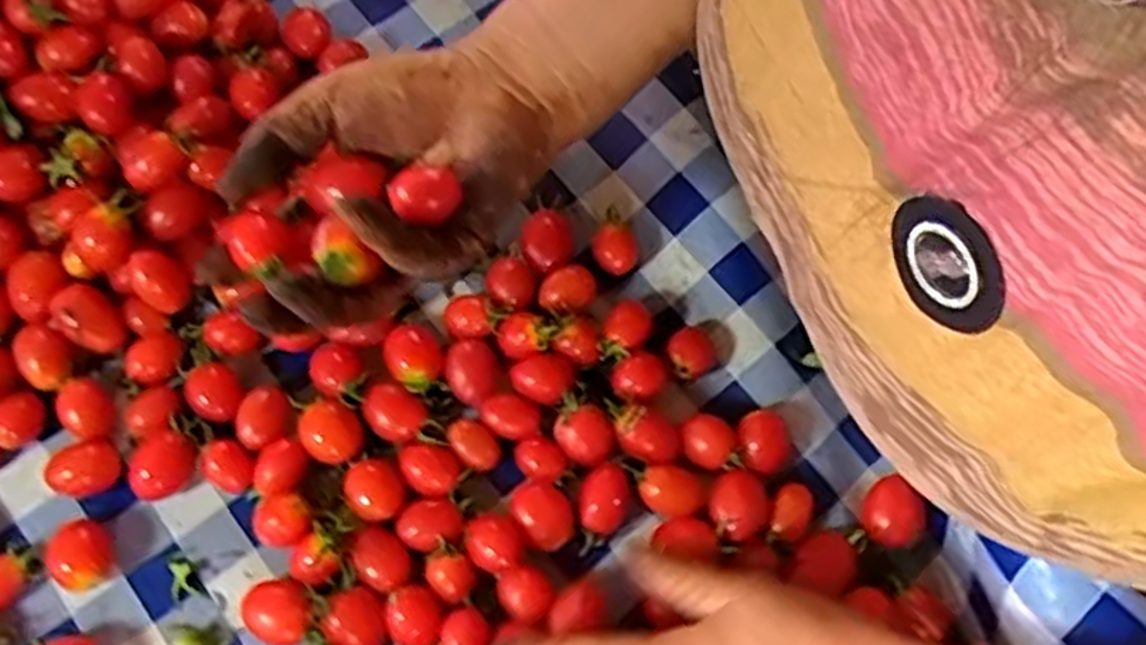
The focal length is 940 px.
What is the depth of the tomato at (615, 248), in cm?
46.1
